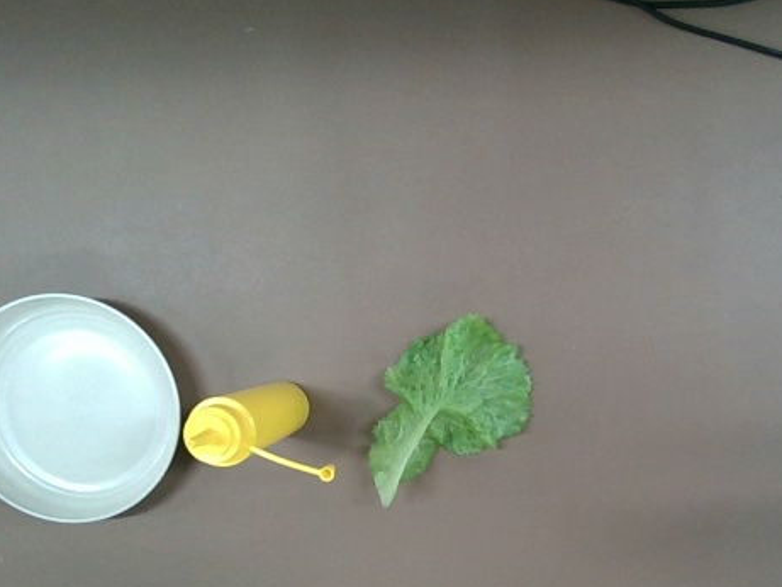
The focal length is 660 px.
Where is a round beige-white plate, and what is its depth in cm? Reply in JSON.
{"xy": [63, 394], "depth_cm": 57.4}
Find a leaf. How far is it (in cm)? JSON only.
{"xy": [463, 382], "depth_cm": 55.7}
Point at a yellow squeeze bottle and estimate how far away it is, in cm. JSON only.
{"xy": [229, 428], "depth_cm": 43.1}
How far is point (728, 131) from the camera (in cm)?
54.7
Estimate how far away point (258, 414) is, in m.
0.46
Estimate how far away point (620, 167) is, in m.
0.55
